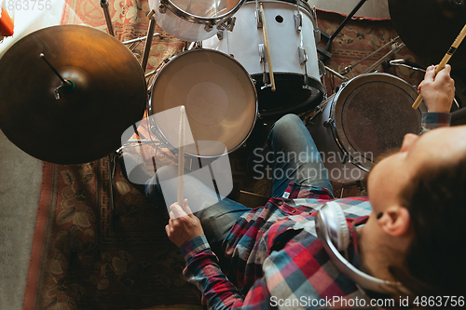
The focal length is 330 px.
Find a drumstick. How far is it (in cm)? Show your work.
Pixel: (181, 155)
Endpoints: (180, 205), (182, 105)
Apparent size = sqrt((182 - 180)**2 + (205 - 105)**2) = 100 px
Actual size ~ 25.9 cm
Depth = focal length * actual size / apparent size = 330 * 25.9 / 100 = 85.5 cm
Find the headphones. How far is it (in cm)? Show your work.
Pixel: (340, 243)
Endpoints: (317, 211), (381, 292)
Apparent size = sqrt((381 - 317)**2 + (292 - 211)**2) = 103 px
Actual size ~ 20.4 cm
Depth = focal length * actual size / apparent size = 330 * 20.4 / 103 = 65.4 cm
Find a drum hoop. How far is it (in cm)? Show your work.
Pixel: (226, 57)
Endpoints: (159, 65), (252, 130)
Apparent size = sqrt((252 - 159)**2 + (130 - 65)**2) = 113 px
Actual size ~ 40.2 cm
Depth = focal length * actual size / apparent size = 330 * 40.2 / 113 = 117.4 cm
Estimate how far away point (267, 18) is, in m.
1.306
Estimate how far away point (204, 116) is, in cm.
119.0
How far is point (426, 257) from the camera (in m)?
0.574
